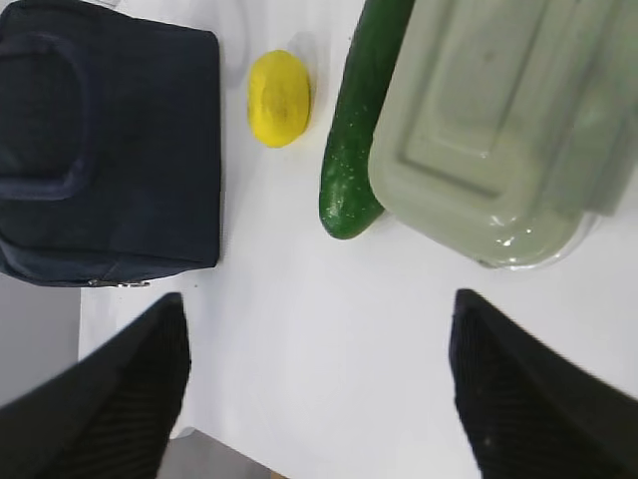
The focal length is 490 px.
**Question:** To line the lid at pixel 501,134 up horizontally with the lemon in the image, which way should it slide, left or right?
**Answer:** left

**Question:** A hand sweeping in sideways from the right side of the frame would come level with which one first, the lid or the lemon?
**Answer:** the lid

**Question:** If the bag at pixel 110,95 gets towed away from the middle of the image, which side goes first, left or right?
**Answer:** left

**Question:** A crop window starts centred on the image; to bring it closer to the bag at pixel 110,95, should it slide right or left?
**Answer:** left

